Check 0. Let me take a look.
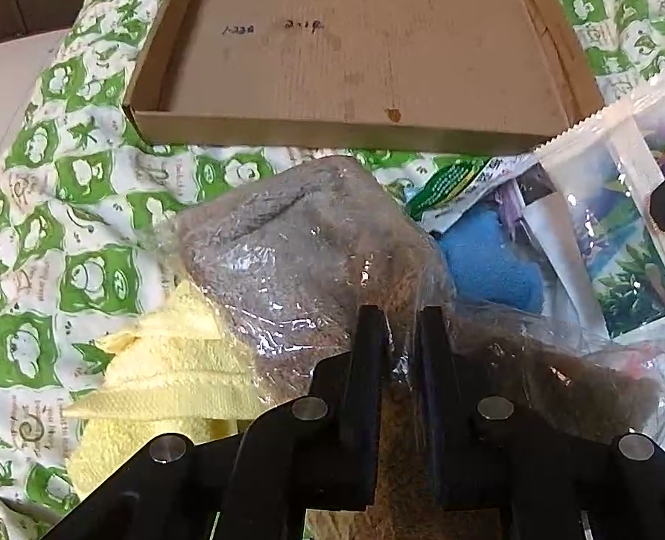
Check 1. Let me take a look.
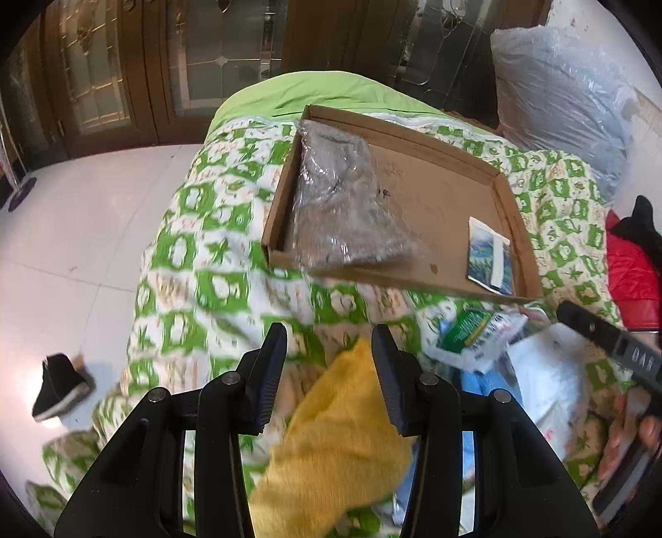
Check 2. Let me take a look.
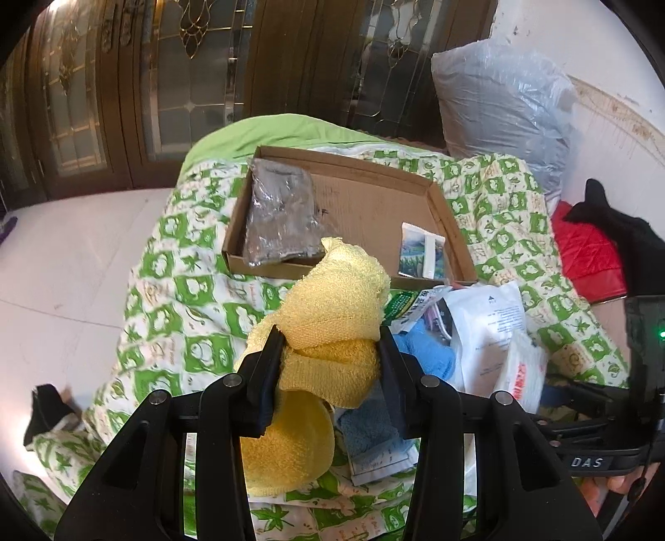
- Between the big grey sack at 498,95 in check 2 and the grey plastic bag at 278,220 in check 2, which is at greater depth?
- Farther: the big grey sack
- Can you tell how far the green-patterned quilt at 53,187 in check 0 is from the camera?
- Looks like 0.233 meters.
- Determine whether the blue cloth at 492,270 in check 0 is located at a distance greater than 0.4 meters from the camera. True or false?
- false
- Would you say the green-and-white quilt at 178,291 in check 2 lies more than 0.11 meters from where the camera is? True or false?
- true
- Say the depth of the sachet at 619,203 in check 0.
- Roughly 0.149 meters from the viewpoint.
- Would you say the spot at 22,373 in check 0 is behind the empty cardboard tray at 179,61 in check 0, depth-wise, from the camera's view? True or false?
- false
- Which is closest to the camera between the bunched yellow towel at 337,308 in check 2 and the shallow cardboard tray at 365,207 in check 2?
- the bunched yellow towel
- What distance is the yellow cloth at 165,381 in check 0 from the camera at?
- 0.145 meters from the camera.
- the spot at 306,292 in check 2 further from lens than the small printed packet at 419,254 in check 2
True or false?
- false
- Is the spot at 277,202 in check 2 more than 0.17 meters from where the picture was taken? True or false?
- true
